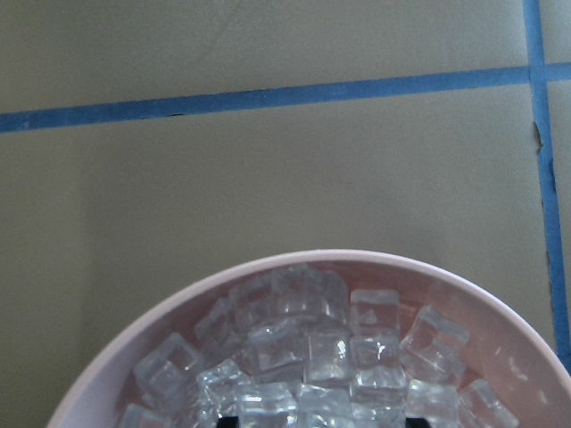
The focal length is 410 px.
Of the surface at (350, 322) and the surface at (81, 165), the one sitting further away is the surface at (81, 165).
Along the camera's viewing axis, the surface at (372, 172) is 24 centimeters out.
The distance from the camera to the surface at (156, 399) is 18 centimeters.
Between the surface at (461, 401) and the surface at (161, 63), the lens is nearest to the surface at (461, 401).
Relative to the camera, the surface at (482, 42) sits at a depth of 24 centimeters.
